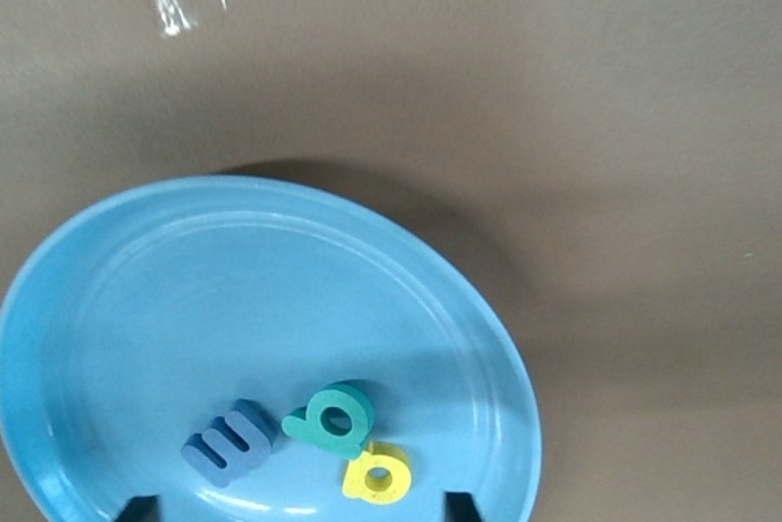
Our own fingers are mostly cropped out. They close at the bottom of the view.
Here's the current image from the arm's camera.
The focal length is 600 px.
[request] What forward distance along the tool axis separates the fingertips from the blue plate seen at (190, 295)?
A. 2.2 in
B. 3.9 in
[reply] A. 2.2 in
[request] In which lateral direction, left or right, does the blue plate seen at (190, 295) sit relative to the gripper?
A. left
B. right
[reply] A. left
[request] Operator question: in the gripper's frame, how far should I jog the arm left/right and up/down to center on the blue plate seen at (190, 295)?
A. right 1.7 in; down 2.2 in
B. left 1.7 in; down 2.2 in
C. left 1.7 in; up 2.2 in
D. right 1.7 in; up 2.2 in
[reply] C. left 1.7 in; up 2.2 in
